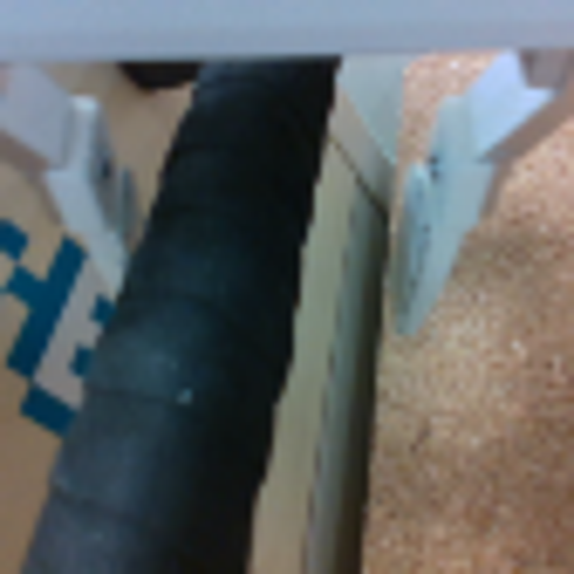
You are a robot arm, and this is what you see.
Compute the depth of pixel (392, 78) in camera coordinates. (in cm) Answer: About 39.9 cm.
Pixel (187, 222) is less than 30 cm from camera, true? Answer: Yes.
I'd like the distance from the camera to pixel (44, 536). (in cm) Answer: About 9.5 cm.
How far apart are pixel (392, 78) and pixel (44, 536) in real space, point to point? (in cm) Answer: About 35.0 cm.
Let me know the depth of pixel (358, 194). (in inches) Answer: About 13.3 in.
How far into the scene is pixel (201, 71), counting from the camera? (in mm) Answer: About 153 mm.
